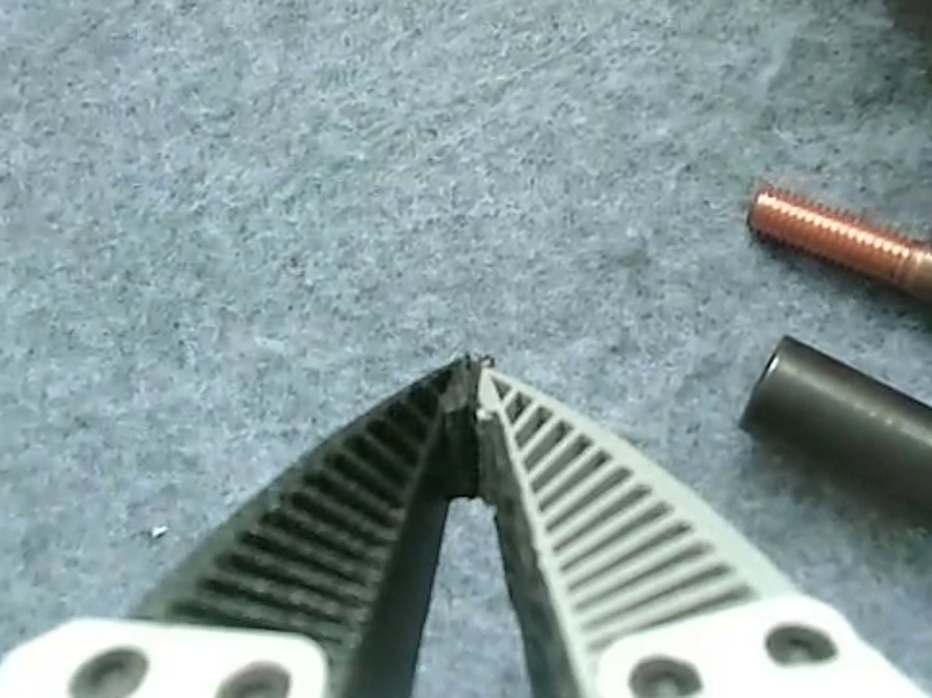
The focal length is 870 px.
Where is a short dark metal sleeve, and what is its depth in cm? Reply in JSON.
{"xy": [813, 405], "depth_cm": 14.0}
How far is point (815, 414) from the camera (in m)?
0.139
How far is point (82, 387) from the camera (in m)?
0.187
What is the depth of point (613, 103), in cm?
17.5
